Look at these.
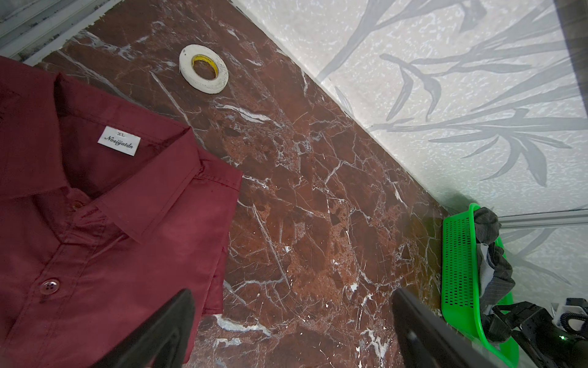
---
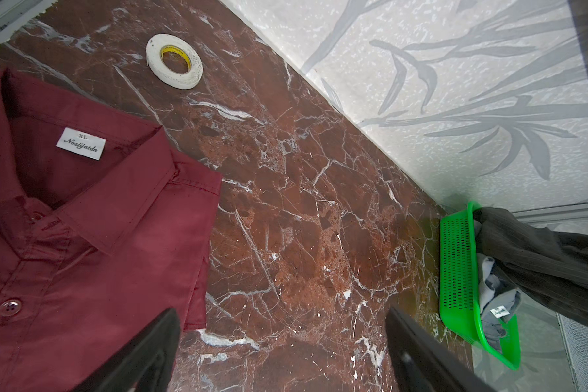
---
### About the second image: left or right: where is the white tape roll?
left

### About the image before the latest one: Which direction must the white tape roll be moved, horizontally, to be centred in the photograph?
right

